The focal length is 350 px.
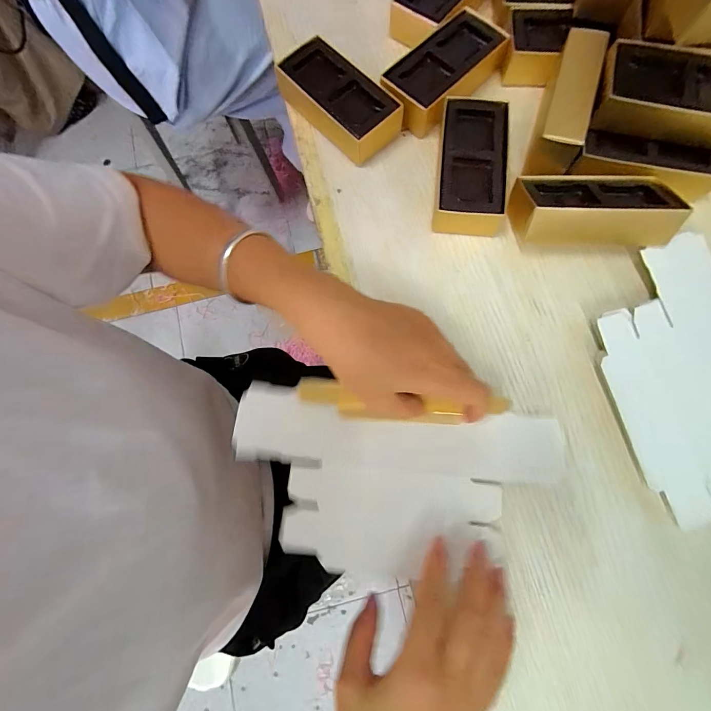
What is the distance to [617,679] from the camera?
241 mm

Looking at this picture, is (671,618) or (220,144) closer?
(671,618)

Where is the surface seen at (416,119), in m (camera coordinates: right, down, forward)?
(0.056, -0.216, 0.325)

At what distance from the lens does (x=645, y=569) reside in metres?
0.254

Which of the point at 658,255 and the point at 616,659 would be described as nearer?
the point at 616,659

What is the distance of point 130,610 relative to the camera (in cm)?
18.6

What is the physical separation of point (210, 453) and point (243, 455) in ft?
0.147

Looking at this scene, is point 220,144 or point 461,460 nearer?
point 461,460

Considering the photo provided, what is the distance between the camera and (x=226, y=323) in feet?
3.591

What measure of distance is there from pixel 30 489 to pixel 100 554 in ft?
0.158

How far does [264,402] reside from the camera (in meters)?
0.283

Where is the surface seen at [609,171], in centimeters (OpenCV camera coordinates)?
(21.3, -15.4, 29.8)

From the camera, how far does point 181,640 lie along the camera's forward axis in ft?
0.684

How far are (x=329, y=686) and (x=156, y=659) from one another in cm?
92.3

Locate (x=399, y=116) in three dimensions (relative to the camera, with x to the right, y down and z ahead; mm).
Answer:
(40, -216, 320)

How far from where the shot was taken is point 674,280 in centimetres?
28.2

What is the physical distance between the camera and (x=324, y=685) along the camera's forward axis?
858mm

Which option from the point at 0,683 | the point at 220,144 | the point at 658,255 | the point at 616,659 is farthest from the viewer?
the point at 220,144

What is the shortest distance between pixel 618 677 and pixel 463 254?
0.328 m

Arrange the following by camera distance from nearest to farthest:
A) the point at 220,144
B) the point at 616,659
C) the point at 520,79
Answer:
the point at 616,659 < the point at 520,79 < the point at 220,144

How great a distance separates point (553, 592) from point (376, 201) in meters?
0.342

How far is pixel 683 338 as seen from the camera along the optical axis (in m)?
0.273

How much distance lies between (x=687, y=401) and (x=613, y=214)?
15.0 centimetres
